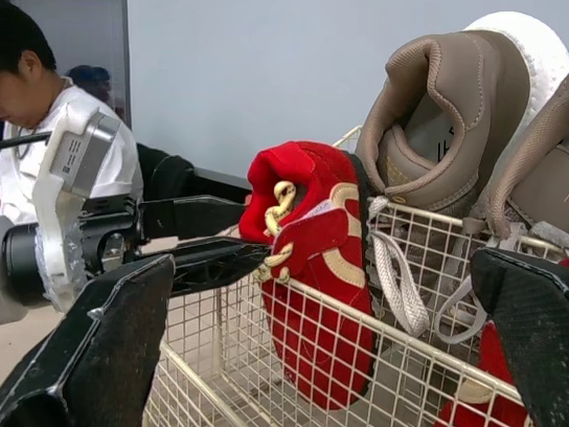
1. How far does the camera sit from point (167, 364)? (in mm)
Approximately 271 millimeters
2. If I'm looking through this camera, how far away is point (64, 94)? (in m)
Approximately 0.918 meters
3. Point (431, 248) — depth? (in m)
Approximately 0.239 meters
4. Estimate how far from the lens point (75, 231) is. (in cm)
Approximately 20.1 centimeters
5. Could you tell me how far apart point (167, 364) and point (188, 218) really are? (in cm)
Approximately 9.9 centimeters
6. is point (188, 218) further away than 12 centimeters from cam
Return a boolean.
True
